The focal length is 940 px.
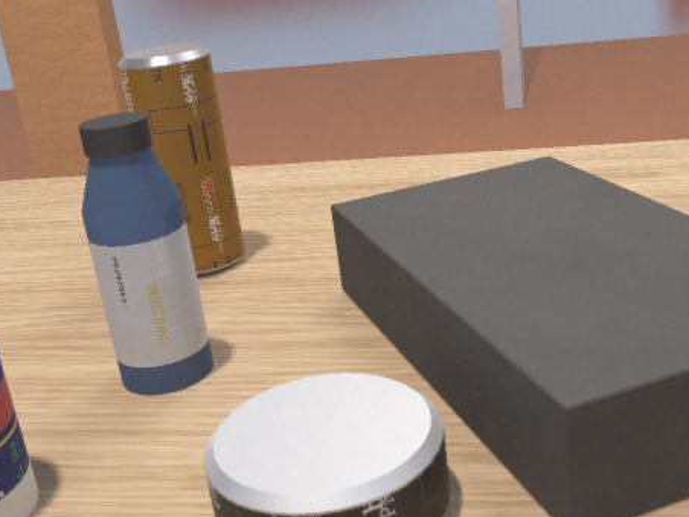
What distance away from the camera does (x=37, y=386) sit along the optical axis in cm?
46.7

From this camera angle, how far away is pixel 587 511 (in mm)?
308

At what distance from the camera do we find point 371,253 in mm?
457

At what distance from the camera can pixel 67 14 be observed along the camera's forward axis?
8.662 ft

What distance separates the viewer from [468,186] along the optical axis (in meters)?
0.508

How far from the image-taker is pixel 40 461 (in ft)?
1.320

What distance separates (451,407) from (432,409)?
6.3cm

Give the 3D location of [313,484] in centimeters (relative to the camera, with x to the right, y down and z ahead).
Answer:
(-1.0, 7.2, 30.0)

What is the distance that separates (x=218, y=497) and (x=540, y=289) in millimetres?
151

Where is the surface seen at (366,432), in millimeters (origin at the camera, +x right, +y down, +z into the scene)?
(8, 60, 324)

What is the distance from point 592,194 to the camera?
0.471 meters

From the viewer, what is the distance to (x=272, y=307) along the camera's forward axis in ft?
1.704

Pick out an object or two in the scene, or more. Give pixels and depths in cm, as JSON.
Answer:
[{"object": "can", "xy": [189, 145], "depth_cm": 54.2}, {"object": "box", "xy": [613, 336], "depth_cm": 33.0}]
